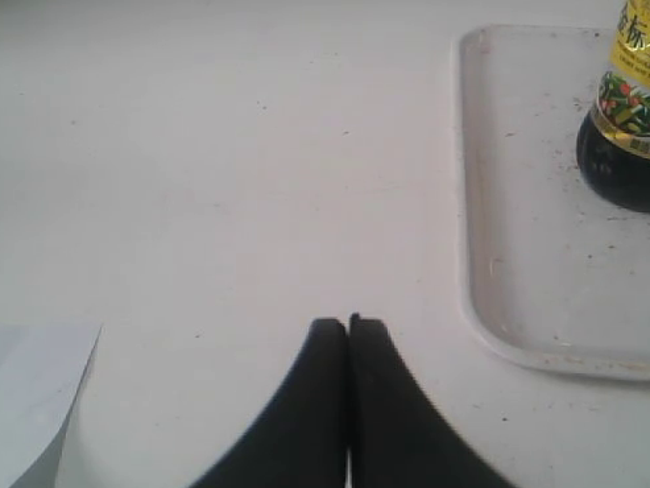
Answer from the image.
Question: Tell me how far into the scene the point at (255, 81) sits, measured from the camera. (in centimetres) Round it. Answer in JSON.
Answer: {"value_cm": 41}

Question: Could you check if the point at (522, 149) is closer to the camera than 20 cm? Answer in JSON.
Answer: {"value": false}

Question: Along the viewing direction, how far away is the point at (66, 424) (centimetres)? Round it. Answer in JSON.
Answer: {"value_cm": 25}

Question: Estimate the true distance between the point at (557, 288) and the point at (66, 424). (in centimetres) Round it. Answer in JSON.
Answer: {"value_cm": 21}

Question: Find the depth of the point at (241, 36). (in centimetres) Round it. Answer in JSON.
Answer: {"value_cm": 45}

